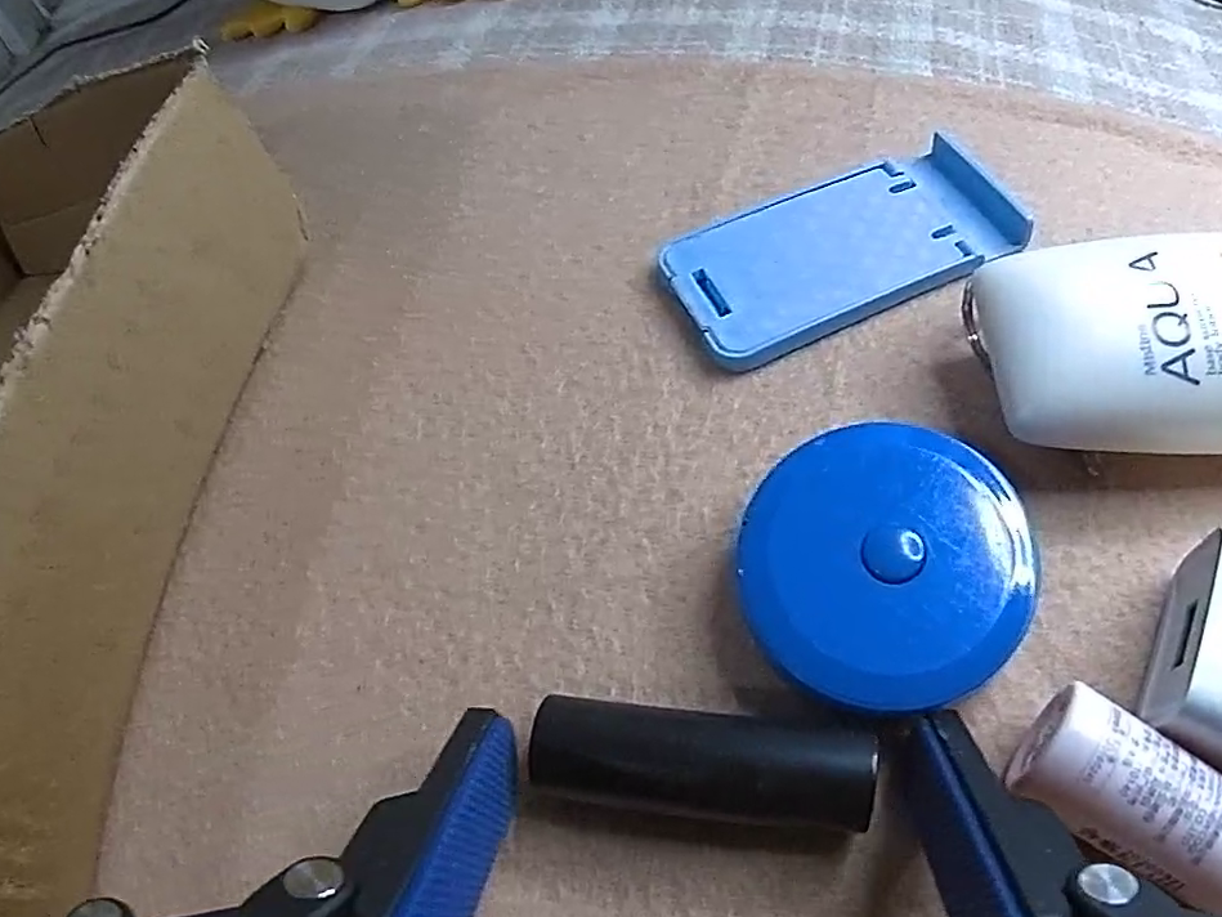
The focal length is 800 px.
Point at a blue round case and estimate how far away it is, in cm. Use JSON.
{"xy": [883, 582], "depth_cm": 12.0}
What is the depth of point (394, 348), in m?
0.17
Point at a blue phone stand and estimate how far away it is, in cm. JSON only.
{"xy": [841, 269], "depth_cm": 15.7}
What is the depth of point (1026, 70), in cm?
19.2
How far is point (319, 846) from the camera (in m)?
0.12
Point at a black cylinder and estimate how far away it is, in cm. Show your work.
Pixel: (702, 761)
Edges: (528, 744), (875, 784)
Apparent span = √((875 − 528)² + (784 − 744)²) = 349 px
Actual span ≈ 5.1 cm
Distance from the camera = focal length × actual span ÷ apparent span = 800 × 5.1 ÷ 349 = 11.7 cm
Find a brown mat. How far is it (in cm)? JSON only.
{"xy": [471, 345], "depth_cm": 16.3}
